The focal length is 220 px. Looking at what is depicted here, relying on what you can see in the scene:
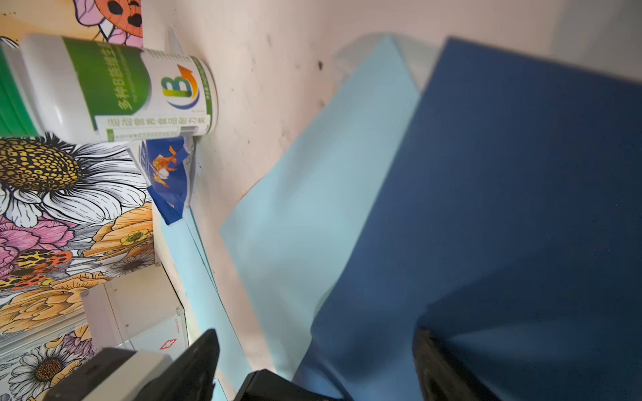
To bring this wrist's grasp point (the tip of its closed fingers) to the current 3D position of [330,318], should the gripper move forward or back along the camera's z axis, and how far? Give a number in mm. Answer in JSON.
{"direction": "forward", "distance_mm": 48}

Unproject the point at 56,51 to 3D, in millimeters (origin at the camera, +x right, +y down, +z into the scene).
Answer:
(-127, -73, 111)

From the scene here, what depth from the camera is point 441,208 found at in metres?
0.079

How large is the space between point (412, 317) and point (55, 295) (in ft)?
2.699

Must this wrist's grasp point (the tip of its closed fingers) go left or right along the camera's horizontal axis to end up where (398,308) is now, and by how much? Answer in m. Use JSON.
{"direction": "right", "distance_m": 0.038}

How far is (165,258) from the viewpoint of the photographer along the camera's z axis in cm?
54.1

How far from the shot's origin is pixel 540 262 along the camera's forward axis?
0.064m

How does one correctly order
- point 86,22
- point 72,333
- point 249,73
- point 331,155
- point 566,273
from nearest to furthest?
point 566,273, point 331,155, point 249,73, point 86,22, point 72,333

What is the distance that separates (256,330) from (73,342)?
0.807 metres

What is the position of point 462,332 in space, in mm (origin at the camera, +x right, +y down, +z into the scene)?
(56, 44, 85)

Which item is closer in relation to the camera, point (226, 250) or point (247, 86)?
point (247, 86)

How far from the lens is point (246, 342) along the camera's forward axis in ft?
0.944

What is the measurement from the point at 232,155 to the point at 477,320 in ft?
0.562

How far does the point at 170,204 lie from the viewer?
0.834 ft

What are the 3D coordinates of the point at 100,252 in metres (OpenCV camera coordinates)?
(-0.494, 0.092, 0.516)

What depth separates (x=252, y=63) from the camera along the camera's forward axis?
0.419 ft

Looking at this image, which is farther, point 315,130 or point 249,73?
point 249,73

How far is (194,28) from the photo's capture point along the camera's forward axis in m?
0.162

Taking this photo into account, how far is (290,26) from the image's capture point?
0.102 metres

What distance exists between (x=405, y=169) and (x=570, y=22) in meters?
0.048

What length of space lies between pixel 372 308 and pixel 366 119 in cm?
8.5

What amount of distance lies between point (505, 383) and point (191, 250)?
0.385 metres

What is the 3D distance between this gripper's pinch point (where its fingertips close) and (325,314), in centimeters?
5.2

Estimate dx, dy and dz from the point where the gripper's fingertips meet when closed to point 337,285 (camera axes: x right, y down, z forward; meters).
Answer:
(0.012, -0.010, 0.034)

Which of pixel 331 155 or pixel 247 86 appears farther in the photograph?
pixel 247 86

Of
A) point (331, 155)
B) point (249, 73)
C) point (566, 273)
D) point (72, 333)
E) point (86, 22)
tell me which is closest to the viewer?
point (566, 273)

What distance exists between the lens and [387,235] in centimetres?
9.7
